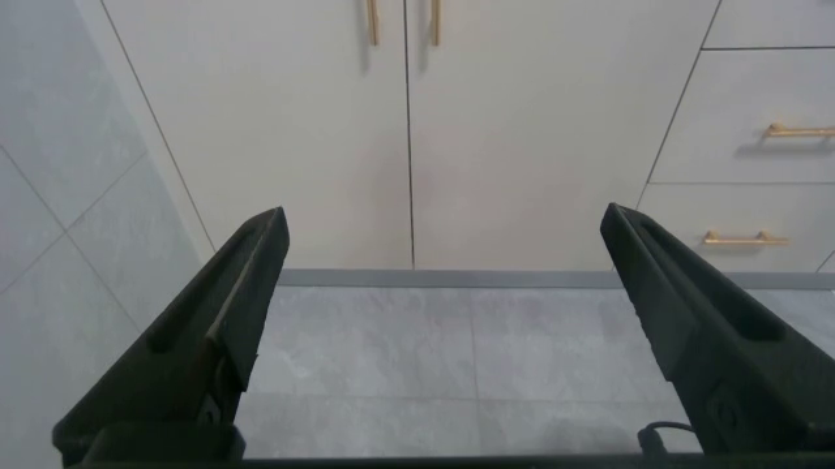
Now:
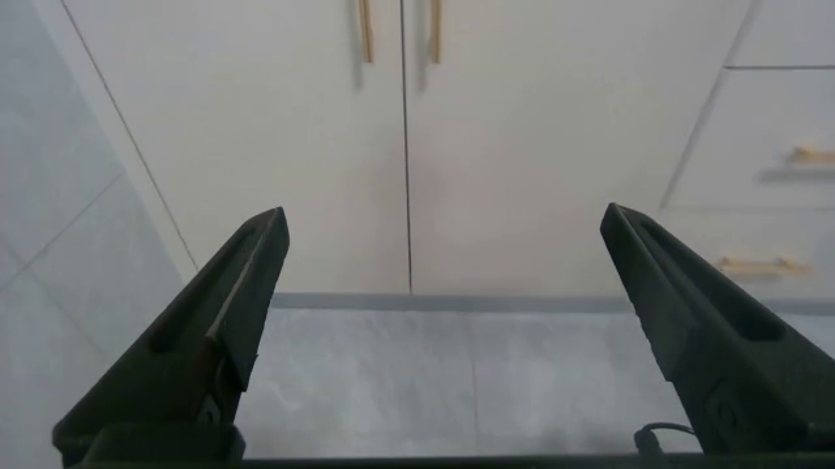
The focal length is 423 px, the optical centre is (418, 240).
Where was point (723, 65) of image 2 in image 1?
[700, 48]
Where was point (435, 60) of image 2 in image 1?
[435, 42]
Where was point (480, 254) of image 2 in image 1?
[479, 230]
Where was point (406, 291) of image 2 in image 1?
[409, 266]
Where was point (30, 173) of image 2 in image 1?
[69, 147]
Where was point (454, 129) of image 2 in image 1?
[453, 108]
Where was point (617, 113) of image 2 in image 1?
[604, 93]
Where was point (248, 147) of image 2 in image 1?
[263, 127]
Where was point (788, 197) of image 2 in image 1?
[766, 173]
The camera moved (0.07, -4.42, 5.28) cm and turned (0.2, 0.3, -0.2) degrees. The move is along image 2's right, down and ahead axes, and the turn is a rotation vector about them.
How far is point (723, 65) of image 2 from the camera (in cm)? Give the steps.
Match in image 1: (700, 48)
Lens distortion: small
Without the rotation = (700, 48) rotated by (-0.2, -0.3, 0.2) degrees = (697, 51)
Disparity in x = 697 - 723 = -26 px
Pixels from centre = 697 - 418 = 279 px
Depth = (focal length · move right - pixels from centre · move ahead) / disparity = (423 · 0.07 - 279 · 5.28) / (-26) = (29.61 - 1473.12) / (-26) = -1443.51 / (-26) = 55.5 cm
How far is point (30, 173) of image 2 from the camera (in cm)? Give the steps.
Match in image 1: (69, 147)
Lens distortion: too large to triangulate
Depth by eye ≈ 50.4 cm
